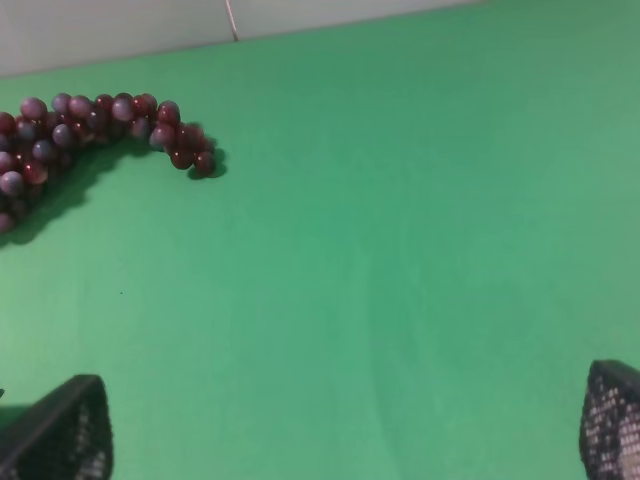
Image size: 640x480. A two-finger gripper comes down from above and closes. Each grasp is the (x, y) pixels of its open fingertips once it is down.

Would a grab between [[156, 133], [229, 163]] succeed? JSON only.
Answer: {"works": false, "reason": "blocked"}

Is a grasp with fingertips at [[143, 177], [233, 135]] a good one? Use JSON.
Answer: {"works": true}

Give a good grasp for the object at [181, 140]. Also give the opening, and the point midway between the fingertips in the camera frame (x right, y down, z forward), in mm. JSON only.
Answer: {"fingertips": [[156, 170], [212, 135]], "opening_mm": 58, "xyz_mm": [-118, -77, 527]}

